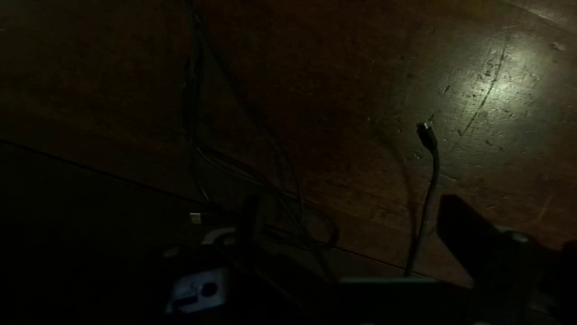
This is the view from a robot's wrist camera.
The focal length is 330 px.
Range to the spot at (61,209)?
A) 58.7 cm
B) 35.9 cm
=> B
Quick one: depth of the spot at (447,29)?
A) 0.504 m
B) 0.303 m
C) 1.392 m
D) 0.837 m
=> B
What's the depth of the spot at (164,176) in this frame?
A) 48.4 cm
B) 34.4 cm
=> B
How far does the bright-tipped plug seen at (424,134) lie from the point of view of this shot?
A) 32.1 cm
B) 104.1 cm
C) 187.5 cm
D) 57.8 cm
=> A
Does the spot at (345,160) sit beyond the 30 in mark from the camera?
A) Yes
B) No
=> B
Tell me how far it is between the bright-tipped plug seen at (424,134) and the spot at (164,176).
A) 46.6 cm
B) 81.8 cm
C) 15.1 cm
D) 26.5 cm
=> D
